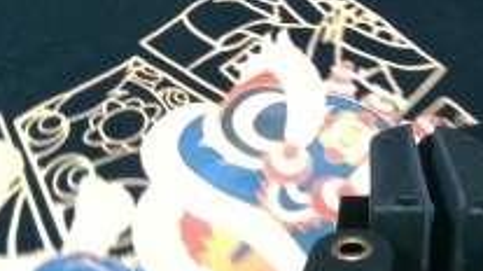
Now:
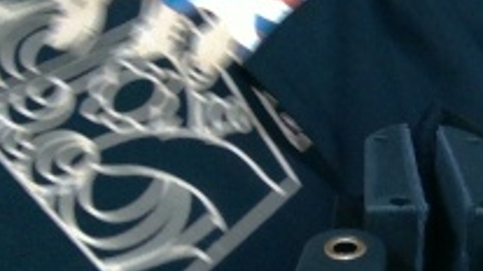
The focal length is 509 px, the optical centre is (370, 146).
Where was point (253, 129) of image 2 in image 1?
out of view
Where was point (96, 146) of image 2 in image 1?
out of view
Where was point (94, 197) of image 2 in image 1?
out of view
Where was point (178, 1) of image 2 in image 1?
out of view
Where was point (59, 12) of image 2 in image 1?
out of view
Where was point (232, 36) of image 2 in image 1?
out of view
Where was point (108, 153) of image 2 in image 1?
out of view
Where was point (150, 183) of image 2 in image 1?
out of view
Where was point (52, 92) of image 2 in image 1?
out of view
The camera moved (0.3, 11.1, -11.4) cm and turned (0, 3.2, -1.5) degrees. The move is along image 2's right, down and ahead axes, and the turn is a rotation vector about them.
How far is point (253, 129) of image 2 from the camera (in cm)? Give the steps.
Match in image 1: out of view, so can't triangulate
Depth ~ 21.3 cm
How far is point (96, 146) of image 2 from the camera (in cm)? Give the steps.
Match in image 1: out of view, so can't triangulate
Depth ~ 20.3 cm
